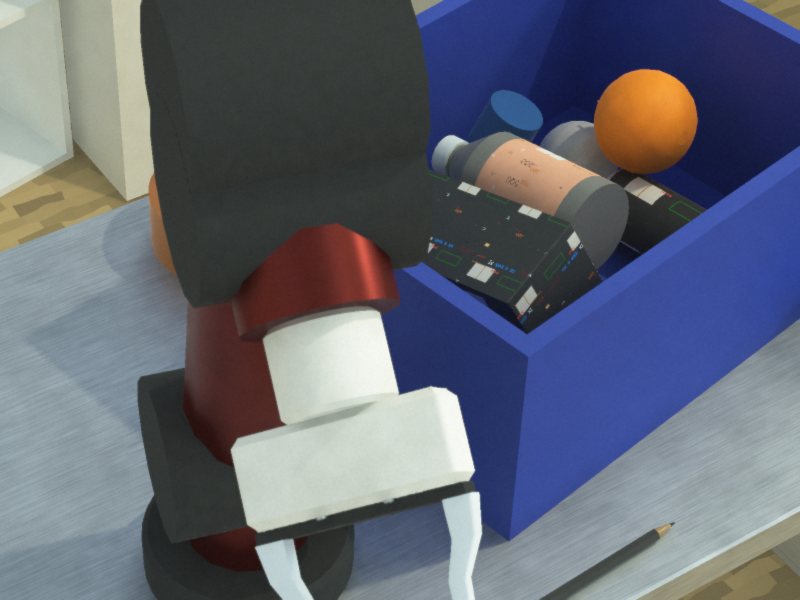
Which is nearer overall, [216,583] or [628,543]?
[216,583]

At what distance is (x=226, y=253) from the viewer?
927mm

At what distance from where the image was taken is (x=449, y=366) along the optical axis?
1290 mm

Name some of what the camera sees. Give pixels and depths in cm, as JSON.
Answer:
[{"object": "bottle", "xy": [540, 185], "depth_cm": 139.4}]

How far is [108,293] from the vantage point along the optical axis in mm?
1502

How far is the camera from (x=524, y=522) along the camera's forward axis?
1.34m

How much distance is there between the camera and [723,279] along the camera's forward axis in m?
1.37

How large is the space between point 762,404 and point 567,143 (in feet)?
0.85

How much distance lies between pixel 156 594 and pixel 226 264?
415 mm

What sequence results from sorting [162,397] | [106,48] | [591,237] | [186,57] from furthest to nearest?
[106,48] → [591,237] → [162,397] → [186,57]

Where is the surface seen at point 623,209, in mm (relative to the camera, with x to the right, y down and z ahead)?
(156, -63, 1415)

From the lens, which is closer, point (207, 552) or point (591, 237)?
point (207, 552)

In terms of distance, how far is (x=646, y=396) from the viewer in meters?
1.38

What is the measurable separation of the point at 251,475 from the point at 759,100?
70.8 cm

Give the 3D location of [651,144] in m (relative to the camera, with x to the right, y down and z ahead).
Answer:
(0.185, -0.114, 1.489)

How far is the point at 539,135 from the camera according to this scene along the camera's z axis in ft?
5.43

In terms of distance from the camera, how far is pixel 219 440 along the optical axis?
1167 millimetres

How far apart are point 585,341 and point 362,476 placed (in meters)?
0.36
